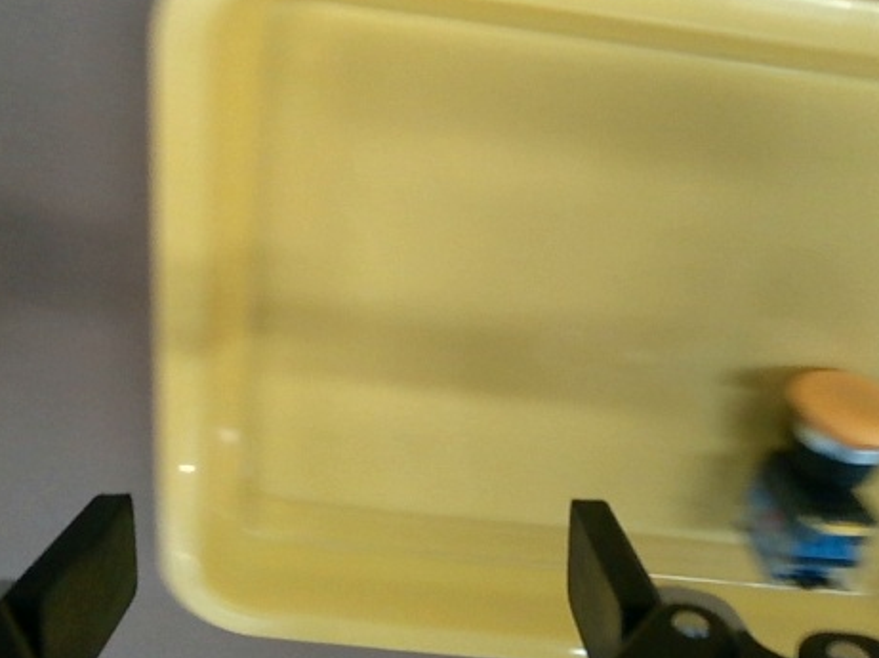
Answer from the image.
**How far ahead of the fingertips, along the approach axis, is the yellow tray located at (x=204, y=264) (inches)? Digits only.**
2.8

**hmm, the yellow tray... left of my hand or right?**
left

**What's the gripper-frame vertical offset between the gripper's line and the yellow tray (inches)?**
up by 1.9

